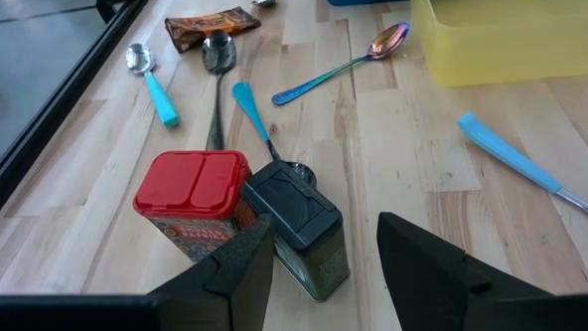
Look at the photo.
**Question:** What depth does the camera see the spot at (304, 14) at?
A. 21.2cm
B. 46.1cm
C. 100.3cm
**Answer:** B.

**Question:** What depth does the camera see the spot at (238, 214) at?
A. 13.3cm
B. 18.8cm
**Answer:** B.

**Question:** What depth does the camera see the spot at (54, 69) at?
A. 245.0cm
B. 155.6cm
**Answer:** A.

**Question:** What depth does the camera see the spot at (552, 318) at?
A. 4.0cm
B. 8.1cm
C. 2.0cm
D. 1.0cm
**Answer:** A.

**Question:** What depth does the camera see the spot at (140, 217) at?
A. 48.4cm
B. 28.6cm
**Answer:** B.

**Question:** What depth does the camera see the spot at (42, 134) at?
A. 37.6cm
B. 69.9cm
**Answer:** A.

